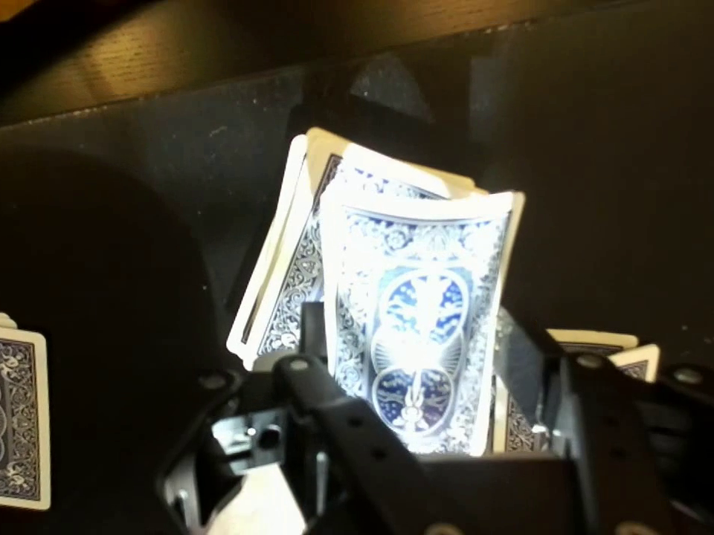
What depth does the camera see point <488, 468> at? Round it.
Roughly 4 in
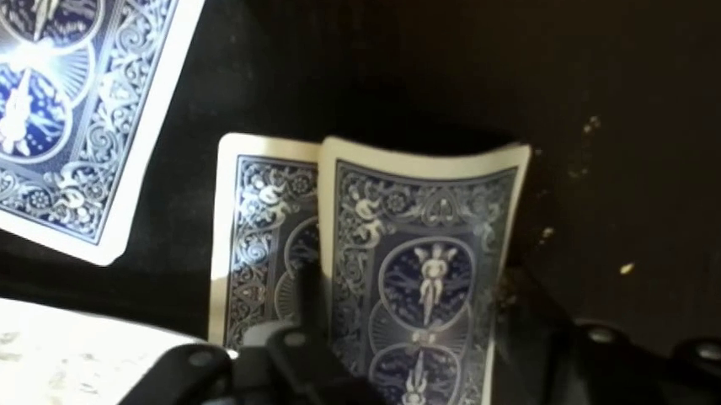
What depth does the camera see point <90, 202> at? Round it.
Roughly 6 in
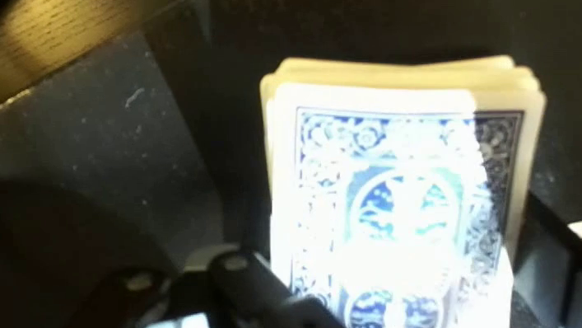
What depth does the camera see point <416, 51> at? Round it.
Roughly 6 in
